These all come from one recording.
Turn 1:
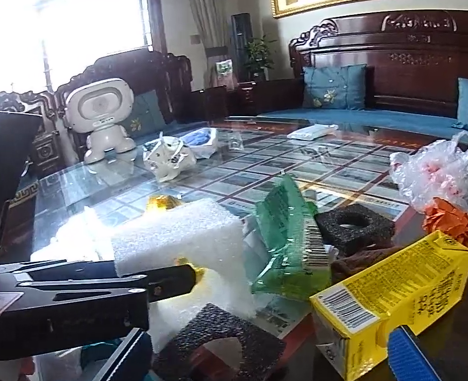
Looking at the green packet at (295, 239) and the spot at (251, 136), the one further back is the spot at (251, 136).
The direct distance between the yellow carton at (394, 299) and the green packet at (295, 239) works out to 9 centimetres.
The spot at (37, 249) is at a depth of 43 centimetres.
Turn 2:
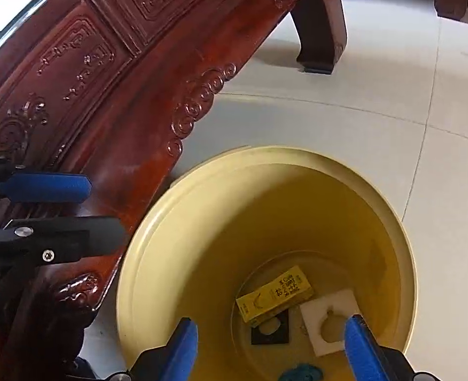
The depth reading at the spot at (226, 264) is 44 centimetres.
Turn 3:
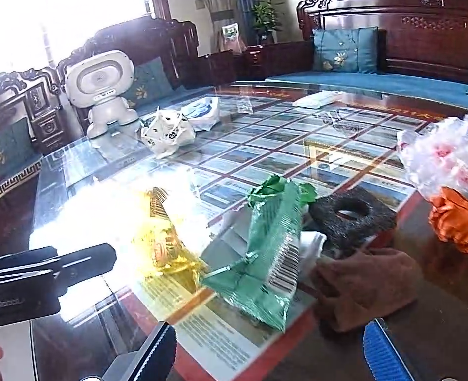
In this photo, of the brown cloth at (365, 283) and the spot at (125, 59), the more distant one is the spot at (125, 59).
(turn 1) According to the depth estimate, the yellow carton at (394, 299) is 15 centimetres from the camera.
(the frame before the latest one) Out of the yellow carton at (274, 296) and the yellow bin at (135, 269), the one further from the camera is the yellow carton.
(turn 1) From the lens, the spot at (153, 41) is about 233 centimetres away.
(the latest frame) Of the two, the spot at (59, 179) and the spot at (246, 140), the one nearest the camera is the spot at (246, 140).
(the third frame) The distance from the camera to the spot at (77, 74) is 95 centimetres.
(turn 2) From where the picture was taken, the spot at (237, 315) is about 46 centimetres away.
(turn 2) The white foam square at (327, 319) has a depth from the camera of 40 centimetres.
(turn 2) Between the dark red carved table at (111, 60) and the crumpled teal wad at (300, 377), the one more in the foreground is the dark red carved table.
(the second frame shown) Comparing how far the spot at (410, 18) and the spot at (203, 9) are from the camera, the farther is the spot at (410, 18).
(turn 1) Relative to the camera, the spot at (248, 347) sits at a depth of 17 centimetres.
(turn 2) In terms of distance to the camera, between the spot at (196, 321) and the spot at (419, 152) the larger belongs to the spot at (419, 152).
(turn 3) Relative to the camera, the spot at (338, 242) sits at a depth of 25 centimetres.
